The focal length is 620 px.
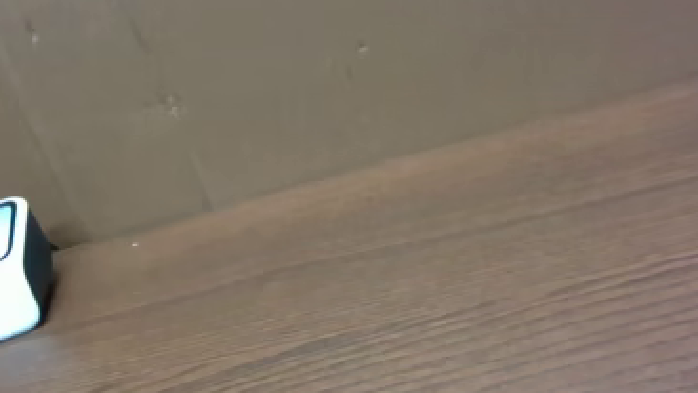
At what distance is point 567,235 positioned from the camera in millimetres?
445

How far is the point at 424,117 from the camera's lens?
0.624m

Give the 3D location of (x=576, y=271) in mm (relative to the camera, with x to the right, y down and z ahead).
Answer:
(140, 48, 409)

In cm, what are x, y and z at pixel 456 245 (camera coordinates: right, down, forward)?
(7.7, 3.6, 47.0)

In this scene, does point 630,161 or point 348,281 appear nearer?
point 348,281

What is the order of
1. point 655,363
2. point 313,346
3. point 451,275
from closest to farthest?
1. point 655,363
2. point 313,346
3. point 451,275

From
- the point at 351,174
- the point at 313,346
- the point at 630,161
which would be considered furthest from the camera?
the point at 351,174

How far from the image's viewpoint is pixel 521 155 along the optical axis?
1.868 ft

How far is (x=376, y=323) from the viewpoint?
409mm

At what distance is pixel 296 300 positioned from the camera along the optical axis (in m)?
0.456

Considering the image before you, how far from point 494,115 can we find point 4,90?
488mm

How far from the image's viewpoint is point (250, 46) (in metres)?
0.582

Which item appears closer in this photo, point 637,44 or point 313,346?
point 313,346

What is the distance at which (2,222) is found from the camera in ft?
1.785

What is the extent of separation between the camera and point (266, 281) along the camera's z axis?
19.29 inches

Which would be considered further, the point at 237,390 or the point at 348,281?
the point at 348,281

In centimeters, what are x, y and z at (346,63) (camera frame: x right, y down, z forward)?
(-0.5, -12.5, 59.5)

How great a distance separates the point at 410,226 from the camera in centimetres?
50.9

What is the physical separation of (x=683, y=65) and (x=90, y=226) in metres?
0.612

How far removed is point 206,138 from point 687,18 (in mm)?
451

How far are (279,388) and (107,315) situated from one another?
21.1 cm

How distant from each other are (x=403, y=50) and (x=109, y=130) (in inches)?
11.91

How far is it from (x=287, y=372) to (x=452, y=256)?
0.149m
